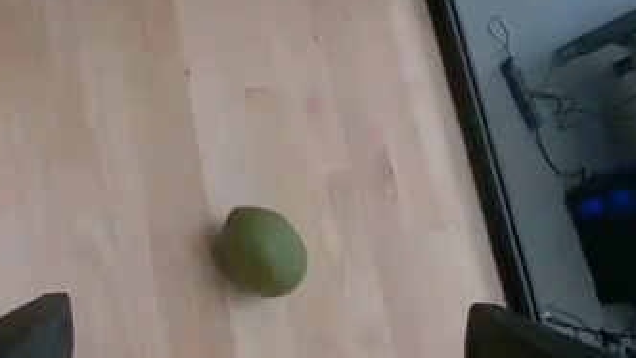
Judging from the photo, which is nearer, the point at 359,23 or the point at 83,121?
the point at 83,121

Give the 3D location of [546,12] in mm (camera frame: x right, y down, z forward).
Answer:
(990, -731, 2976)

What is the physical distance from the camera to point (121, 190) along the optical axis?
1.171 ft

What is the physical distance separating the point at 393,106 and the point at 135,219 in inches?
11.04

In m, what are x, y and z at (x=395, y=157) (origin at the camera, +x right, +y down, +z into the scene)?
(0.062, -0.017, 0.541)

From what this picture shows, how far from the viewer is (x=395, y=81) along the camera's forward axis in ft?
1.886

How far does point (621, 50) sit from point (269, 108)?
2.905 meters

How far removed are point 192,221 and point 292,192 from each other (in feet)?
0.295

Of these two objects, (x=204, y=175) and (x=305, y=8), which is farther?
(x=305, y=8)

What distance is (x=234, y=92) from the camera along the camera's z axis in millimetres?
442

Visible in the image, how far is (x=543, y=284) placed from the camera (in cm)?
225.7

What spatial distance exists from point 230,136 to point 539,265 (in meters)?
2.049

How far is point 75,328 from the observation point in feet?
1.026

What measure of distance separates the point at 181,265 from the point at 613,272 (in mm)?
2431

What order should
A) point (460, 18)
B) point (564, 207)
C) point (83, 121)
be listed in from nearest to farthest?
point (83, 121) → point (460, 18) → point (564, 207)

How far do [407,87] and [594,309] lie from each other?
2.153m

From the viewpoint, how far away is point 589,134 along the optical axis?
285.5cm

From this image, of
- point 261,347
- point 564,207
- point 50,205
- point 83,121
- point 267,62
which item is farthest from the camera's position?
point 564,207

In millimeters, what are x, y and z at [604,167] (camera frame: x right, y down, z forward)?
(1187, -42, 2837)

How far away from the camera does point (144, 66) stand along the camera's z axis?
0.396 metres

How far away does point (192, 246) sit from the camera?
0.379 m

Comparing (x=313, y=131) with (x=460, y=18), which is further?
(x=460, y=18)

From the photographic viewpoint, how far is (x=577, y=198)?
8.413 ft
